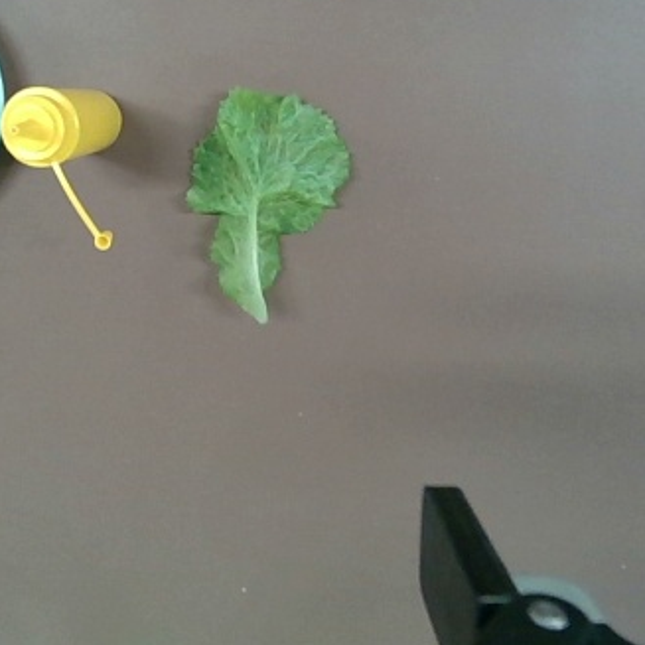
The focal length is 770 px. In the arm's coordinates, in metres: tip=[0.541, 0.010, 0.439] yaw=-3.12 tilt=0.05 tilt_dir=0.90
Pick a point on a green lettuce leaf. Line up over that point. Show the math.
Green lettuce leaf: pixel (275, 162)
Spot straight below the gripper: (253, 220)
Gap right in the picture: about 0.017 m
Gap up in the picture: about 0.044 m
Picture right, in the arm's axes = (cos(yaw), sin(yaw)) = (cos(-3.12), sin(-3.12)) = (-1.000, -0.022)
Picture up, in the arm's axes = (-sin(yaw), cos(yaw)) = (0.022, -1.000)
Move = gap right * picture right + gap up * picture up = 0.017 * (-1.000, -0.022) + 0.044 * (0.022, -1.000) = (-0.016, -0.044) m
Goal = tip + move = (0.541, 0.010) + (-0.016, -0.044) = (0.525, -0.034) m
Distance to move = sqrt((-0.016)^2 + (-0.044)^2) = 0.047 m
Lined up before moving (within 0.02 m)? 0.047 >= 0.02, so no
